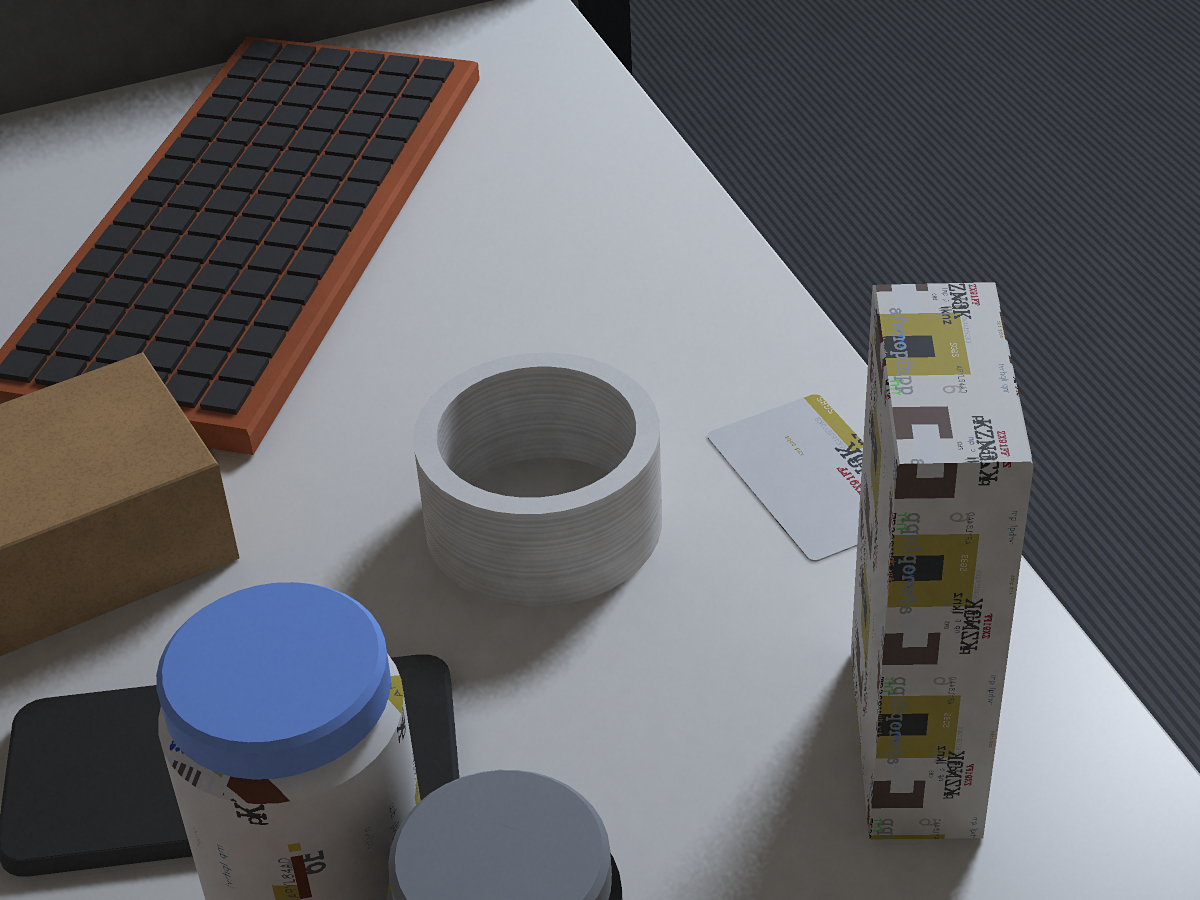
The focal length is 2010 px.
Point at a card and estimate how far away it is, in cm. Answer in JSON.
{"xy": [800, 471], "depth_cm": 80.9}
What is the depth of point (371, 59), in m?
1.03
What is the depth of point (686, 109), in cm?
252.8
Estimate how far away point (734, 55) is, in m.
2.62
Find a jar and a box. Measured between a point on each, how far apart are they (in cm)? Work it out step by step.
Jar: pixel (286, 744), depth ≈ 53.6 cm
Box: pixel (936, 556), depth ≈ 58.3 cm
Difference in the image plane ≈ 18.7 cm
Depth difference = 58.3 − 53.6 = 4.7 cm
Straight-line distance = √(difference in the image plane² + depth difference²) = √(18.7² + 4.7²) = 19.3 cm
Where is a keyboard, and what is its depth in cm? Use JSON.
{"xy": [246, 231], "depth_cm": 92.3}
